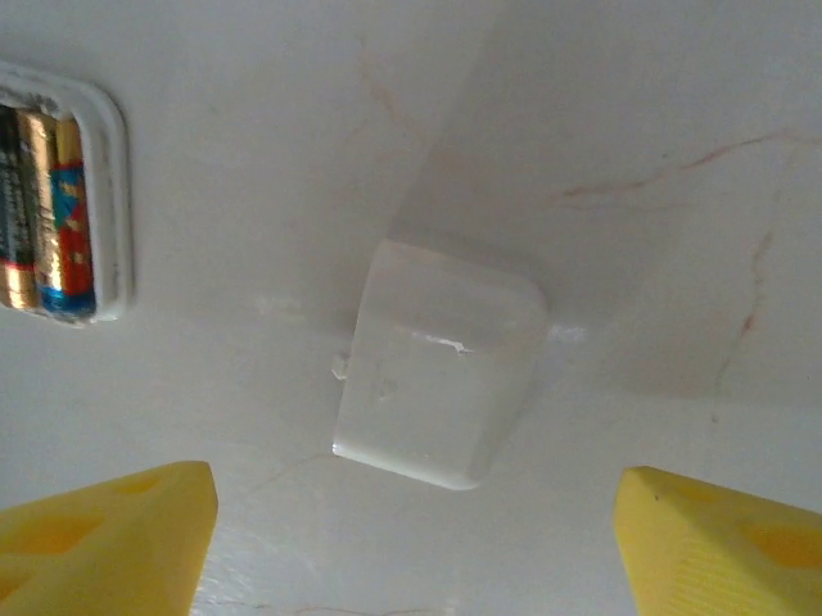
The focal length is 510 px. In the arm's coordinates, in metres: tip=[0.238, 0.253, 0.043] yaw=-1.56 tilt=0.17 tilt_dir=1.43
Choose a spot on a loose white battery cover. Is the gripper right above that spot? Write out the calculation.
Loose white battery cover: at (437, 366)
Where the gripper would land: (429, 425)
Offset right in the picture ~ 0.001 m
Offset up in the picture ~ 0.015 m
Picture right, in the arm's axes = (cos(yaw), sin(yaw)) = (cos(-1.56), sin(-1.56)) = (0.011, -1.000)
Picture up, in the arm's axes = (-sin(yaw), cos(yaw)) = (1.000, 0.011)
Move = offset right * picture right + offset up * picture up = 0.001 * (0.011, -1.000) + 0.015 * (1.000, 0.011) = (0.015, -0.001) m
New position = tip + move = (0.238, 0.253) + (0.015, -0.001) = (0.253, 0.252) m
Length of the move = sqrt(0.015**2 + (-0.001)**2) = 0.015 m
Lined up (within 0.02 m)? 0.015 < 0.02, so yes
